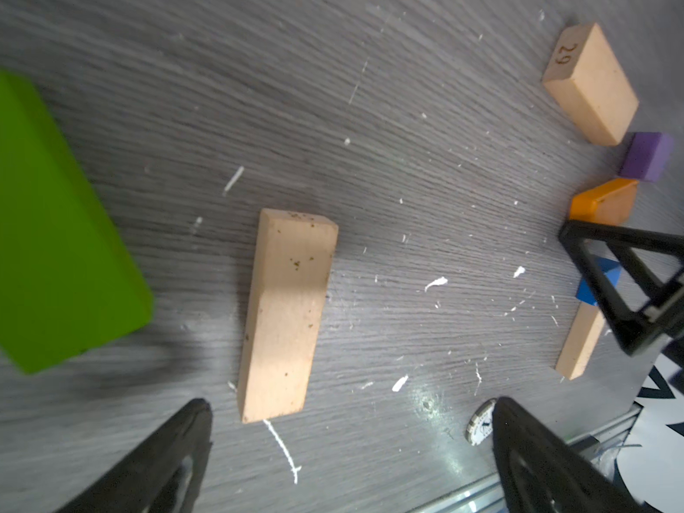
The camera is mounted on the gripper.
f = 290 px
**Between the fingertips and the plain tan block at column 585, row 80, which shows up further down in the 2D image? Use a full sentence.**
In the 2D image, the fingertips appear further down.

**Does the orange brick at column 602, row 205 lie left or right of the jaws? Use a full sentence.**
The orange brick at column 602, row 205 is positioned to the gripper's right.

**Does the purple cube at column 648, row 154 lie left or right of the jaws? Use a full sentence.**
The purple cube at column 648, row 154 is positioned to the gripper's right.

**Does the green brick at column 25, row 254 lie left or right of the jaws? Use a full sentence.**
The green brick at column 25, row 254 is positioned to the gripper's left.

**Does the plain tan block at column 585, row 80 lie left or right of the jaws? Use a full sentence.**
The plain tan block at column 585, row 80 is positioned to the gripper's right.

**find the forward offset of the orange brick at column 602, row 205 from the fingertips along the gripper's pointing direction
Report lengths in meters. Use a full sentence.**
The orange brick at column 602, row 205 lies ahead of the gripper tips, along the gripper axis, by 0.114 meters.

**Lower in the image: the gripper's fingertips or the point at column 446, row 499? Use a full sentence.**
The point at column 446, row 499 is lower in the image.

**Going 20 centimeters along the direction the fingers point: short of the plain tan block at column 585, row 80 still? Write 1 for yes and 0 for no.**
0

